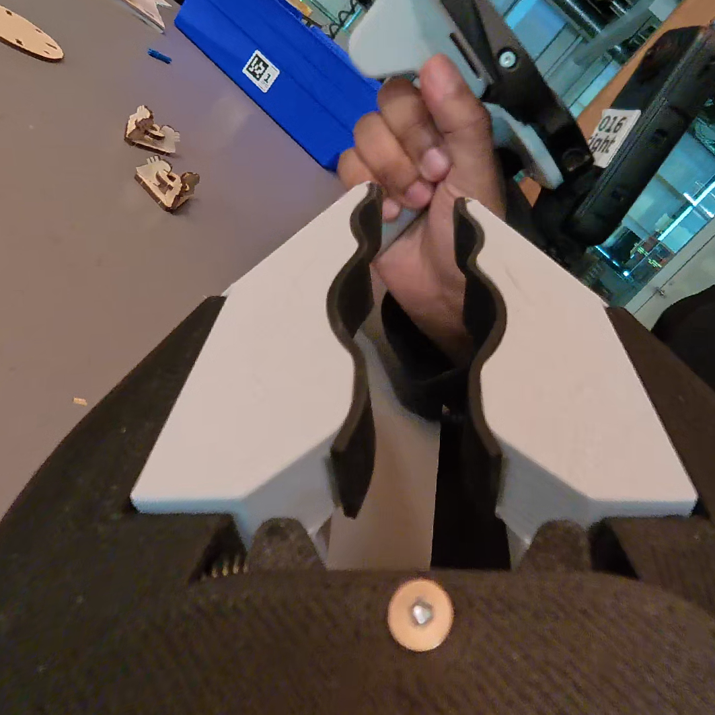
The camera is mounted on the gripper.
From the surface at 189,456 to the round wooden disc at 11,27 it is 36.1 cm.
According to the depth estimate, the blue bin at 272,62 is 56.2 cm from the camera.
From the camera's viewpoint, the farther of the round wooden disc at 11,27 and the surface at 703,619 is the round wooden disc at 11,27.
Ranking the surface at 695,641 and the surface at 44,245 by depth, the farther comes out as the surface at 44,245.
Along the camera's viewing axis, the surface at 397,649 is 5.5 cm out.
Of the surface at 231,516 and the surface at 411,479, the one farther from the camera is the surface at 411,479.
